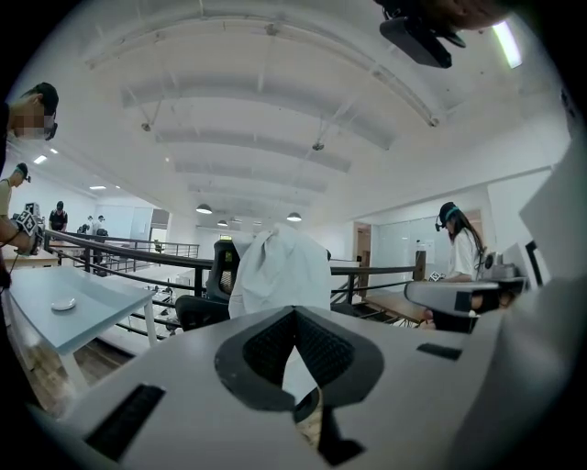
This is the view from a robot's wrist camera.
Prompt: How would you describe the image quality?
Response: The picture is brightly lit but somewhat soft, with strong fisheye distortion and dark corners.

Prompt: Report the depth value at the surface at 400,184. Roughly is fine. Write numbers in words.
Response: Two hundred thirty-six centimetres

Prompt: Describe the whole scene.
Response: This is a wide view of a bright white room with a high, beamed ceiling and dark railings. A black chair with a white cloth draped in front of it is near the middle, and a pale table stands on the left. Several people are around the room, some wearing devices on their heads.

Prompt: need distance the surface at 352,148 to the chair at 224,267
Roughly is fine. Write numbers in words.
Response: Three hundred seventy-nine centimetres

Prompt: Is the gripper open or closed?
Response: It looks partly open.

